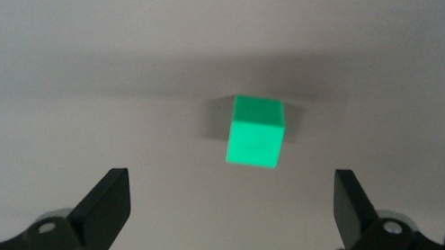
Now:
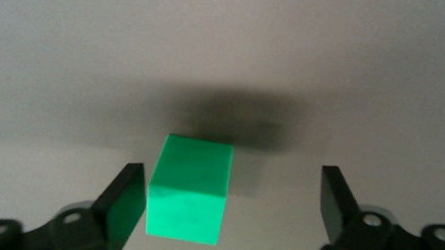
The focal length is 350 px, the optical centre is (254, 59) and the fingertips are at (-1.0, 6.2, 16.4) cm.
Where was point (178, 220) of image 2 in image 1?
[250, 148]
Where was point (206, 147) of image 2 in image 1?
[263, 101]
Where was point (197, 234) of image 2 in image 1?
[262, 159]
